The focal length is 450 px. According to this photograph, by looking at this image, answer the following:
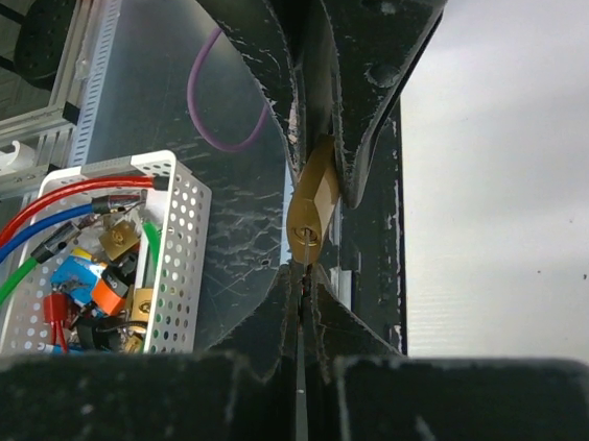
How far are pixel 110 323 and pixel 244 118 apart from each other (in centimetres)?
29.1

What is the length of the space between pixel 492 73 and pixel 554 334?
0.26 m

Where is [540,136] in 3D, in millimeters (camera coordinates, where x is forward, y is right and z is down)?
(411, 229, -79)

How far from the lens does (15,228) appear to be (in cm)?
54.0

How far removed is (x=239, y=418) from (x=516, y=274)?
0.40 m

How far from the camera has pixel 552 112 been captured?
41.3 cm

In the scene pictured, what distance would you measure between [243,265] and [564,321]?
310mm

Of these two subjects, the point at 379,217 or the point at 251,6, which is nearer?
the point at 251,6

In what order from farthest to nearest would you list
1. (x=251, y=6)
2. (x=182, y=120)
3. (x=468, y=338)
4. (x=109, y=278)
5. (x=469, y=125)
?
(x=182, y=120)
(x=109, y=278)
(x=469, y=125)
(x=468, y=338)
(x=251, y=6)

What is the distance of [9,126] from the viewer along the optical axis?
76.0 cm

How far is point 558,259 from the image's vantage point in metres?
0.37

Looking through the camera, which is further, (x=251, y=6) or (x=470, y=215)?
(x=470, y=215)

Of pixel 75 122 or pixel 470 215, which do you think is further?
pixel 75 122

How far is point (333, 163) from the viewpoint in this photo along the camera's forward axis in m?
0.15

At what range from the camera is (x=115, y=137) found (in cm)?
66.7

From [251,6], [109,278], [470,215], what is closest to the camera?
[251,6]

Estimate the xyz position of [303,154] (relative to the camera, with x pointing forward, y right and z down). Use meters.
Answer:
(0.152, 0.003, -0.022)

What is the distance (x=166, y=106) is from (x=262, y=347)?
2.012ft

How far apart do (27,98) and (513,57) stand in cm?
249.3

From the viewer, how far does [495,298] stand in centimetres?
38.3

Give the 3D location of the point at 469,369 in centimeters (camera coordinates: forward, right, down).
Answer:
(3.3, 1.3, 1.1)

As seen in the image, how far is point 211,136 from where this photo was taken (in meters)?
0.58

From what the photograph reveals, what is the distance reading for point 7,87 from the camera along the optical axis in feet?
8.03
